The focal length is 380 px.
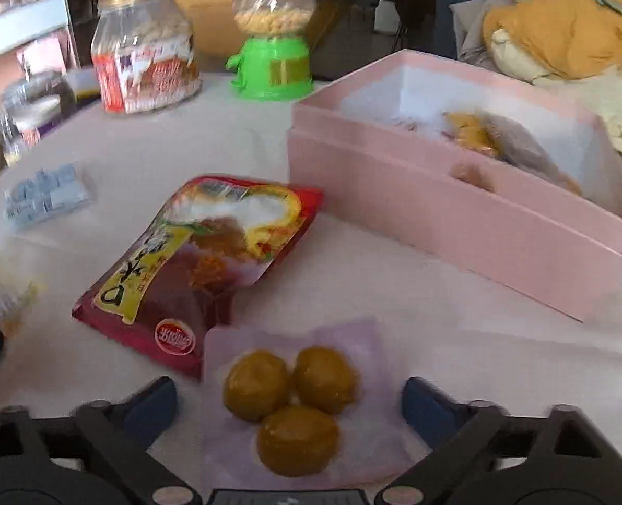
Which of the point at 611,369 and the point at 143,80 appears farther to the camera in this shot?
the point at 143,80

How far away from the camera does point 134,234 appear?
0.748ft

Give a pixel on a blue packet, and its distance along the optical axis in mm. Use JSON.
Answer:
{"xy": [45, 194], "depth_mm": 248}

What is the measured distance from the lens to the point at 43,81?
1.772 feet

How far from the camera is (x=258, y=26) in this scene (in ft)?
1.154

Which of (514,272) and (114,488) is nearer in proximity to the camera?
(114,488)

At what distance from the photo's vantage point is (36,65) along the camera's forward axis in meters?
1.584

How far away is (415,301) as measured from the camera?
0.192 meters

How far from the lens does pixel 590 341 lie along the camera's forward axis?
0.171 metres

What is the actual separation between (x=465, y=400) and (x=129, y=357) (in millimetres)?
153

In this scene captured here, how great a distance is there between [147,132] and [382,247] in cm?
26.0

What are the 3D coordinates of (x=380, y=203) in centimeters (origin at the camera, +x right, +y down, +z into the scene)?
(3.9, -2.8, 21.6)

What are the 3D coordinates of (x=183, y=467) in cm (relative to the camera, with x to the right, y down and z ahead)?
(-4.5, 7.6, 11.7)

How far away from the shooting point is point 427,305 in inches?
7.48

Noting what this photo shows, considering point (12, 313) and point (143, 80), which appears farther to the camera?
point (143, 80)

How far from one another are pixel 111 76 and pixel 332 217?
0.991 feet

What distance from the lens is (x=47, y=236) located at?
229 mm

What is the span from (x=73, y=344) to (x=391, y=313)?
161 mm
